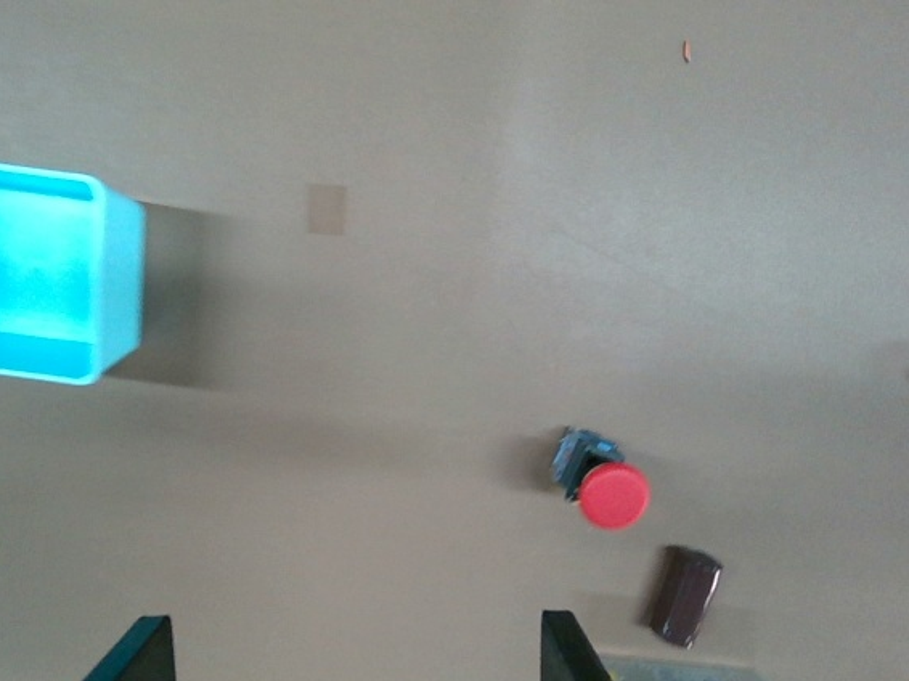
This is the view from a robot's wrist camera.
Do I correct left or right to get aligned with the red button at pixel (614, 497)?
right
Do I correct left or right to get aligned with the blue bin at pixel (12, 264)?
left
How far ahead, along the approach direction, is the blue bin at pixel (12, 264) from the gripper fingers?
237 mm
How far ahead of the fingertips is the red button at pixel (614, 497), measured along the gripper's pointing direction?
176 mm
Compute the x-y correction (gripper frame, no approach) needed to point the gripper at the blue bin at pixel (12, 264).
left by 235 mm, then up by 123 mm
